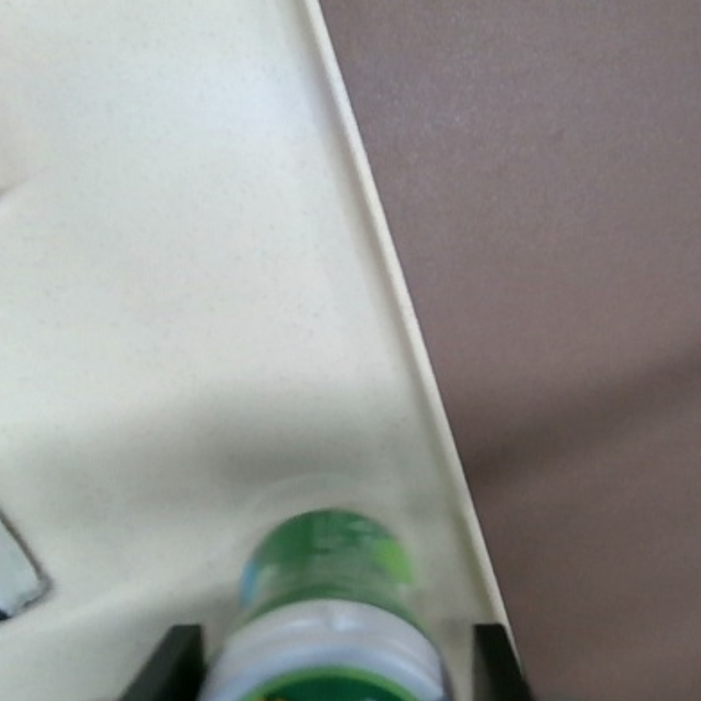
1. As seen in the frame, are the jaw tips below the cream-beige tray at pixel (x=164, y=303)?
Yes.
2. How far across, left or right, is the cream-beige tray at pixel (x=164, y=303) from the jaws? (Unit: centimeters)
From here, 5.3cm left.
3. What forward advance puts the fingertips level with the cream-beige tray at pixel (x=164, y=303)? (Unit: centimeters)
Approx. 4.8cm.
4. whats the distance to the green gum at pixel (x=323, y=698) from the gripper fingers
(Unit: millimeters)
27mm away.
